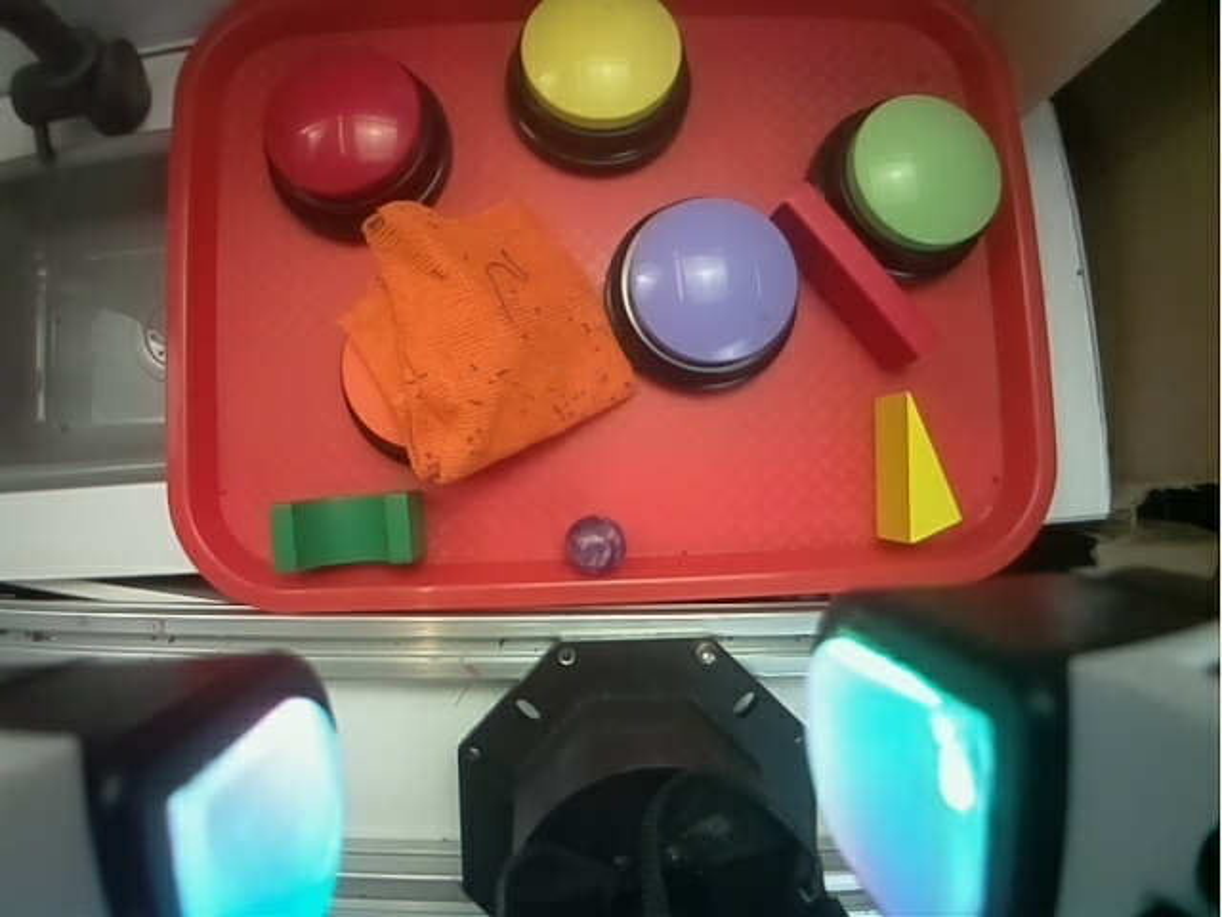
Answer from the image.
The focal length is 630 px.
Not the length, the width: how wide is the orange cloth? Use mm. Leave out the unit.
101
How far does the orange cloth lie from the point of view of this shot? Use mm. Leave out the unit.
240
